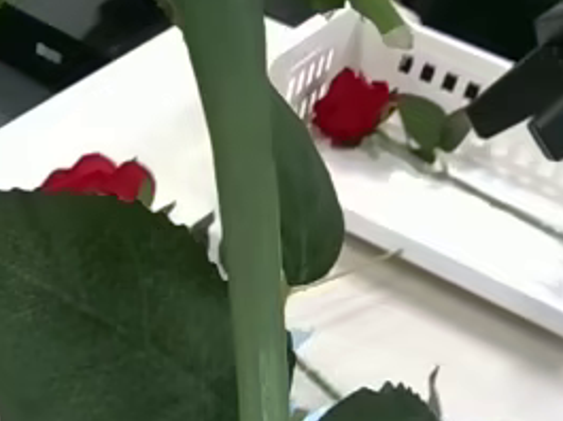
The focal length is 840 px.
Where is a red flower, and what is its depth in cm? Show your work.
Pixel: (349, 109)
Opposite edges: (329, 138), (373, 80)
Apparent size = sqrt((373 - 329)^2 + (138 - 80)^2) = 73 px
Actual size ≈ 7.0 cm
Distance = focal length * actual size / apparent size = 840 * 7.0 / 73 = 80.5 cm
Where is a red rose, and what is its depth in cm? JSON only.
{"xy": [96, 175], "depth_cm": 57.6}
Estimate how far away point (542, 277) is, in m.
0.718
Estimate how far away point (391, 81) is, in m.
0.903
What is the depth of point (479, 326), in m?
0.651
